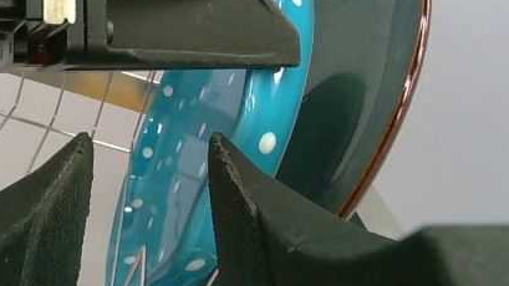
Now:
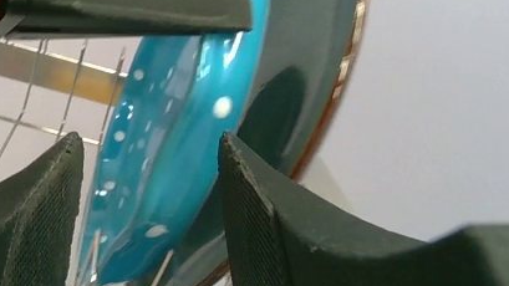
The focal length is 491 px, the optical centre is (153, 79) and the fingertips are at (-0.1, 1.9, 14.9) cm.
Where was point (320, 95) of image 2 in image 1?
[378, 113]
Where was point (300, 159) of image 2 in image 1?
[358, 186]
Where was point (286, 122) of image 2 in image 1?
[338, 142]
